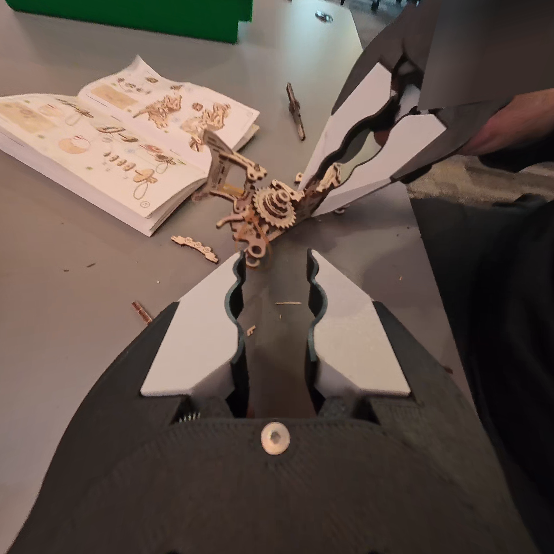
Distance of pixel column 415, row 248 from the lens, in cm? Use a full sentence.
Along the camera's viewing axis, pixel column 415, row 248 is 23.7 cm out.
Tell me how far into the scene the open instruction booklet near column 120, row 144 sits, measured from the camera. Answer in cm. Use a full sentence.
The camera sees the open instruction booklet near column 120, row 144 at a depth of 20.2 cm.
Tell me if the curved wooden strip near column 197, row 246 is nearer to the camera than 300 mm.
yes
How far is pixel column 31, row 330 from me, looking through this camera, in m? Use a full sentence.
The camera sees pixel column 31, row 330 at a depth of 0.146 m.
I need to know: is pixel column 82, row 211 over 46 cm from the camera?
no
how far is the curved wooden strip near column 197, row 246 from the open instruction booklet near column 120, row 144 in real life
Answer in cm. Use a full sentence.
Going straight from the open instruction booklet near column 120, row 144 to the curved wooden strip near column 197, row 246 covers 11.6 cm.
